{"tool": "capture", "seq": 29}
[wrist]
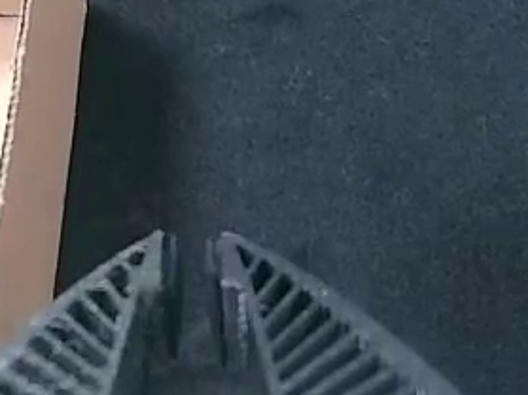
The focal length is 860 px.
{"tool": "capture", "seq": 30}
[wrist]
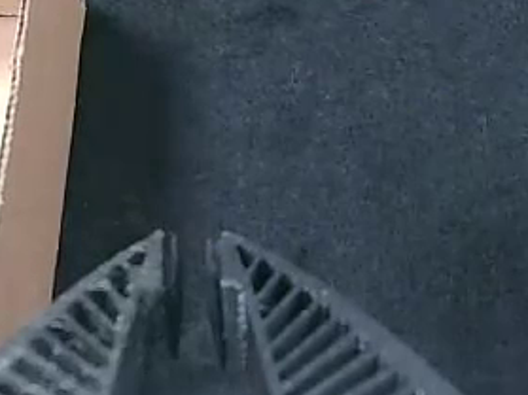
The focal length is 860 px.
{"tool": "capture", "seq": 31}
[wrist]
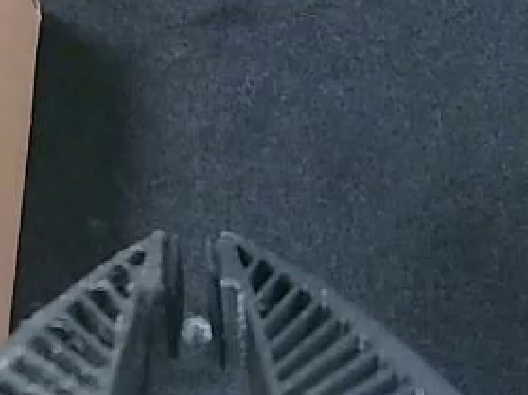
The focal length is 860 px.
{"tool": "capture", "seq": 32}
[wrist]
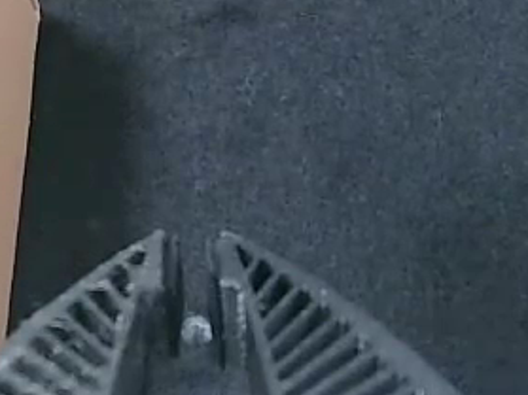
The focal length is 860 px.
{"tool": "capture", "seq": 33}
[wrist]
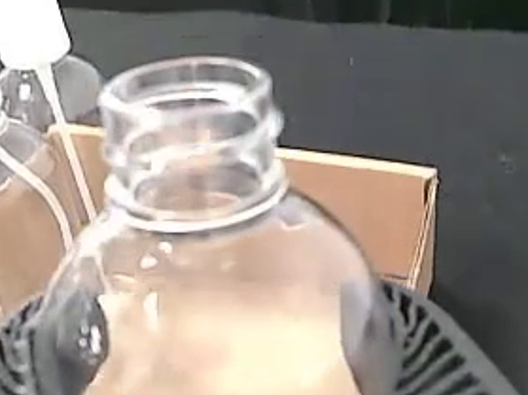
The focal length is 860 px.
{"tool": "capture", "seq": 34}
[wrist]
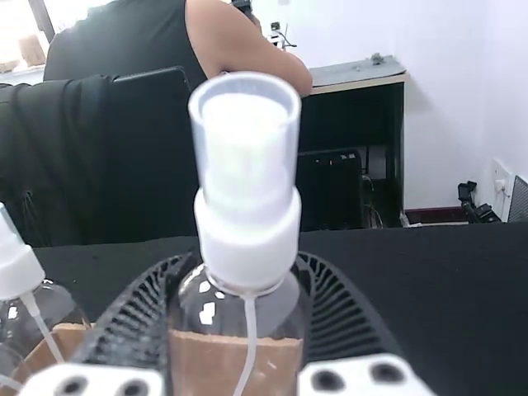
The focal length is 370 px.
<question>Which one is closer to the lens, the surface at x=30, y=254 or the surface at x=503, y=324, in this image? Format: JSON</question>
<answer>{"estimate": "surface at x=30, y=254"}</answer>
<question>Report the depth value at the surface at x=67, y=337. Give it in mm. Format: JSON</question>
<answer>{"estimate_mm": 187}</answer>
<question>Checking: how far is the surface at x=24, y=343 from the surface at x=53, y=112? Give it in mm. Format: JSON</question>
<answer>{"estimate_mm": 380}</answer>
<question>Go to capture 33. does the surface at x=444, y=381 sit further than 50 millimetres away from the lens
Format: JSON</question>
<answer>{"estimate": true}</answer>
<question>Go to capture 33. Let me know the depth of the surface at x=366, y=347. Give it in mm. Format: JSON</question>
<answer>{"estimate_mm": 108}</answer>
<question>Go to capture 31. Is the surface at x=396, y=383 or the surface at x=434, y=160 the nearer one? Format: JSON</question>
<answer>{"estimate": "surface at x=396, y=383"}</answer>
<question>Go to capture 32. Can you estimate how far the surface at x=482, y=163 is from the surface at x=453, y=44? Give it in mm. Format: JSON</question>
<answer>{"estimate_mm": 36}</answer>
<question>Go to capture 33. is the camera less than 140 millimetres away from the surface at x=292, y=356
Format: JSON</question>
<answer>{"estimate": true}</answer>
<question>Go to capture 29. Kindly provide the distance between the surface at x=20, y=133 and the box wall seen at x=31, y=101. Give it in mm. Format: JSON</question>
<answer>{"estimate_mm": 11}</answer>
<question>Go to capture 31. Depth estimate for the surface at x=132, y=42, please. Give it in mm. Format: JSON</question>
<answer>{"estimate_mm": 237}</answer>
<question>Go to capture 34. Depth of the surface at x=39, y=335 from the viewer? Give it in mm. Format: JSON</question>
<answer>{"estimate_mm": 180}</answer>
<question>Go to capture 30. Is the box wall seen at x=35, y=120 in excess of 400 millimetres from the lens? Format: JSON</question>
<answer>{"estimate": false}</answer>
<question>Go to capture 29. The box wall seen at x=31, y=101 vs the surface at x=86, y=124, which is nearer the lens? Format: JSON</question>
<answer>{"estimate": "box wall seen at x=31, y=101"}</answer>
